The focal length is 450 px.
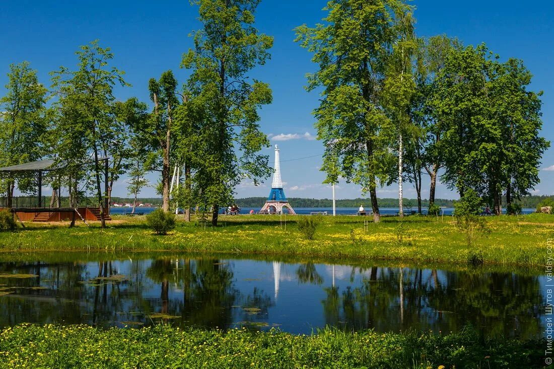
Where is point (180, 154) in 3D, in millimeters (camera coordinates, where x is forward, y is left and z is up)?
(39375, 8415, 2579)

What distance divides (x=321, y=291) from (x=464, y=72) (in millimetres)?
37271

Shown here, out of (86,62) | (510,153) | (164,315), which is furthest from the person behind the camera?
(510,153)

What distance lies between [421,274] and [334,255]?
6.11 meters

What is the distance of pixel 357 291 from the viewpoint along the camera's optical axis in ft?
54.5

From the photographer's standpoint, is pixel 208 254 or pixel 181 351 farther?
pixel 208 254

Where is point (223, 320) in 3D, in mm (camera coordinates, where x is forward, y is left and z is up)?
(12617, 1492, -3782)

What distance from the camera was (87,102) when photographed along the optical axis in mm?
35375

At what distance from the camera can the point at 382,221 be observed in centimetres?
4122

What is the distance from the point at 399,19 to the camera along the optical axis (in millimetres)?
48594

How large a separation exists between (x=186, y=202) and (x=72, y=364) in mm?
30255

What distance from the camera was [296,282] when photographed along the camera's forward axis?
1872cm

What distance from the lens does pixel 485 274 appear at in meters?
19.7

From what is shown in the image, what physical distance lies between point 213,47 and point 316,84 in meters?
9.75

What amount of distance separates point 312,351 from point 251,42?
3361cm

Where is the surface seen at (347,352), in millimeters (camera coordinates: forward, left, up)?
(8297, -1285, -3067)

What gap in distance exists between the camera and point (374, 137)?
122 feet

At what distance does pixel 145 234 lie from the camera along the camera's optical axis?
31094mm

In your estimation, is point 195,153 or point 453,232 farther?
point 195,153

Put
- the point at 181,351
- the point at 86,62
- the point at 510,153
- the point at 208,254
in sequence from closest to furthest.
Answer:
the point at 181,351, the point at 208,254, the point at 86,62, the point at 510,153

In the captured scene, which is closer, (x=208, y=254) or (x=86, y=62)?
(x=208, y=254)

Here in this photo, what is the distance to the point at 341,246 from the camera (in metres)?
25.8

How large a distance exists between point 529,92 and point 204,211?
124 ft
